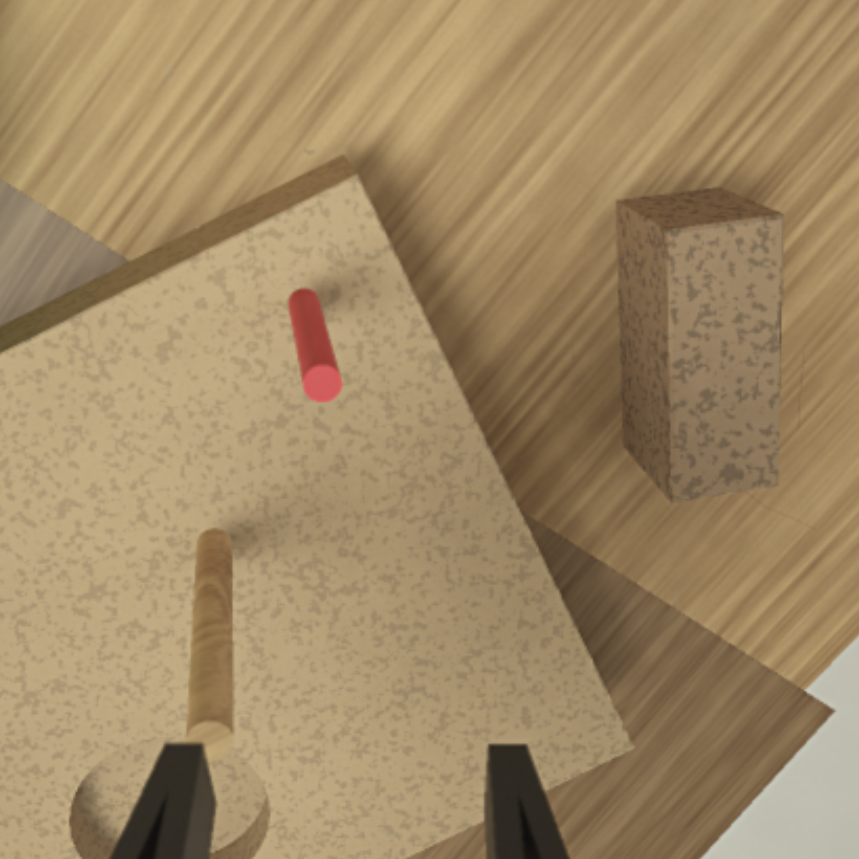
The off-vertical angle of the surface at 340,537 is 90°.
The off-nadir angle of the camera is 24°.
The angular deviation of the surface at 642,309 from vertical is 0°.
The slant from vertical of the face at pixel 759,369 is 90°.
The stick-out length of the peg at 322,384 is 0.05 m.
